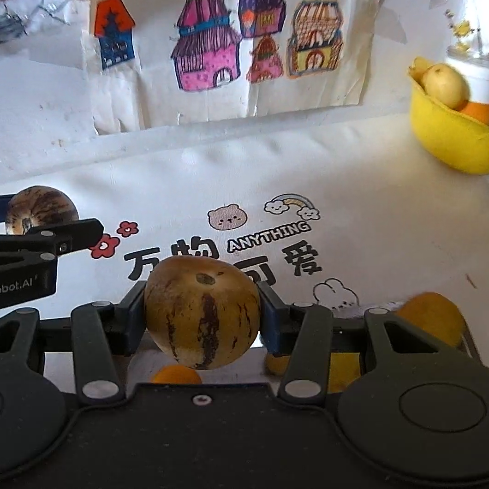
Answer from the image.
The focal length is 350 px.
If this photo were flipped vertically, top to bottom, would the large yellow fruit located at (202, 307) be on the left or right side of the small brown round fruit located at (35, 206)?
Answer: Right
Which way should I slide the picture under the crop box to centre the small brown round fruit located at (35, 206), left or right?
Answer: Right
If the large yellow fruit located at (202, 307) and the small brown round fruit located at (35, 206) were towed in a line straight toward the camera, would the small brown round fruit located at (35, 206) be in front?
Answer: No
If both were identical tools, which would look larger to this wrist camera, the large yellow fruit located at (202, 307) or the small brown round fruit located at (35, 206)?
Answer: The large yellow fruit
